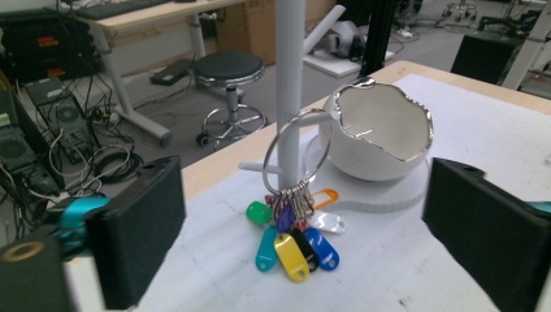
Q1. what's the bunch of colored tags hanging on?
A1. The tags hang from a big metal ring that is on a peg of the pale stand.

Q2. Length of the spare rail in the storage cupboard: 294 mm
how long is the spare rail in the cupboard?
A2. 294 mm

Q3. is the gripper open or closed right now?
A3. The gripper is open, with a wide gap between its two black fingers.

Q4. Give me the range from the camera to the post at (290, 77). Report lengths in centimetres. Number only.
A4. 20.8

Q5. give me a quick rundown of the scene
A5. A pale stand with a ring of colorful tags hanging on it sits on a white-topped table, next to a white bowl with a wavy silver rim. Black gripper fingers show at both sides of the frame. Behind the table there's a round black stool, another desk and a tangle of cables by some computer gear on the floor.

